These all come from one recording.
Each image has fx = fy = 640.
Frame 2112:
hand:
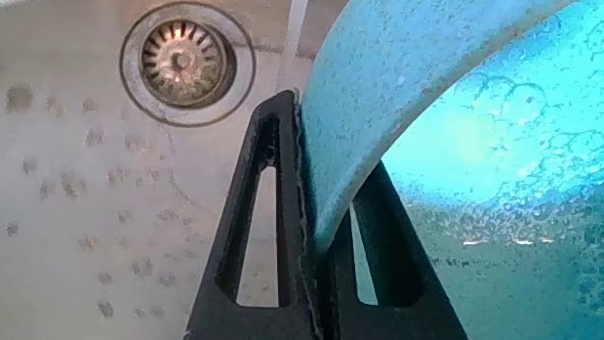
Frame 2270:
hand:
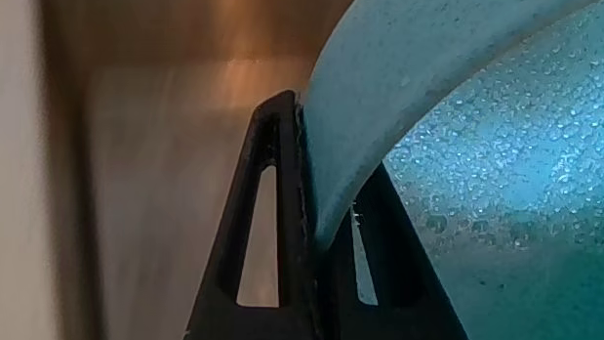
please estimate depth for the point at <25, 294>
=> About 311 mm
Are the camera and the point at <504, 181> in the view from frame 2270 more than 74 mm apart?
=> Yes
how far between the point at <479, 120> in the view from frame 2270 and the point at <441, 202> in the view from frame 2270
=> About 25 mm
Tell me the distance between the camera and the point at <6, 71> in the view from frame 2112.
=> About 509 mm
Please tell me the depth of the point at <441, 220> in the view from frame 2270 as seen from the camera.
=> About 181 mm
